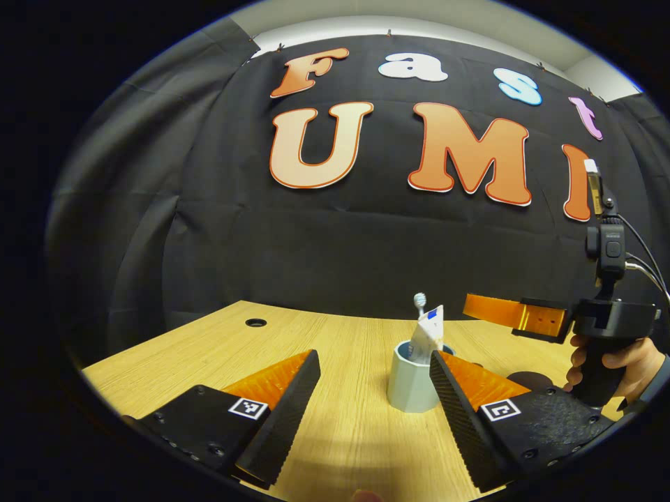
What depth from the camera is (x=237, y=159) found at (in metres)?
0.678

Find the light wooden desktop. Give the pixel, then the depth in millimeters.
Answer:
(317, 331), 514 millimeters

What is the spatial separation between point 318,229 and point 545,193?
0.714 metres

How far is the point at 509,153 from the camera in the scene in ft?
1.487

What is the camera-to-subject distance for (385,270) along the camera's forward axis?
0.588 metres

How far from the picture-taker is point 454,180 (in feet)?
1.689

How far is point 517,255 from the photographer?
1.622 feet

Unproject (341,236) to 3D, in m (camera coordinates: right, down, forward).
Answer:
(0.017, -0.047, 0.608)

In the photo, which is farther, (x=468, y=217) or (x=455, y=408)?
(x=468, y=217)

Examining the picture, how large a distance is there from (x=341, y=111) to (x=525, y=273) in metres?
0.816

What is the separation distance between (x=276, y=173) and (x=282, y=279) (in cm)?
36.2

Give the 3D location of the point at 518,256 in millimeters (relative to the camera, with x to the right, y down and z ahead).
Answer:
(535, 14, 493)

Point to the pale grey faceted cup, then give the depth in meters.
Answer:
(413, 385), 0.216 meters

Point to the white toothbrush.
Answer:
(419, 302)

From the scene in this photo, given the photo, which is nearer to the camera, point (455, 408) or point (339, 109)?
point (455, 408)

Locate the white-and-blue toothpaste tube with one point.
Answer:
(428, 331)

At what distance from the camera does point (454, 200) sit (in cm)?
52.4

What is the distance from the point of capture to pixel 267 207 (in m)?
0.655

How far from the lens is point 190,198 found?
0.638m

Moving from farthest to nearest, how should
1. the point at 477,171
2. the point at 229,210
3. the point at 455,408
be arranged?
1. the point at 229,210
2. the point at 477,171
3. the point at 455,408

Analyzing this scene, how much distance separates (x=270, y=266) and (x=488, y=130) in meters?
0.834
